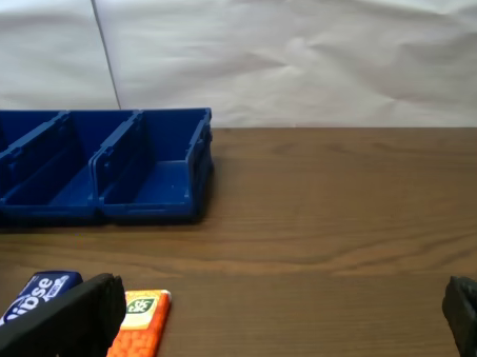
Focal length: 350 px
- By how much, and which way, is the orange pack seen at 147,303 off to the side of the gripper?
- Left by 114 mm
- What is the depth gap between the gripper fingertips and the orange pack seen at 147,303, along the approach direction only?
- 115 mm
